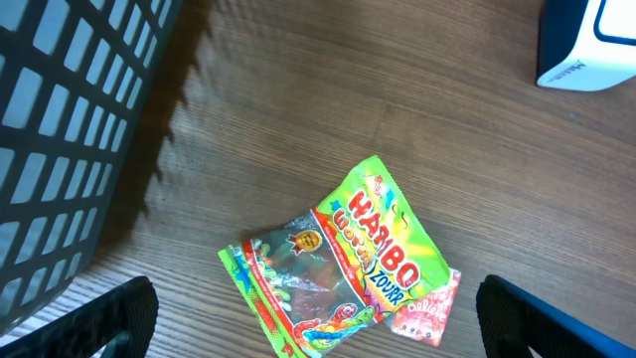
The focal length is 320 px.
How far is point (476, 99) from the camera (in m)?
0.35
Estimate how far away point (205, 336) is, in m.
0.30
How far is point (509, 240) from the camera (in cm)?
34.7
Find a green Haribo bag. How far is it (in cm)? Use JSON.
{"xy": [343, 254], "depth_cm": 28.4}
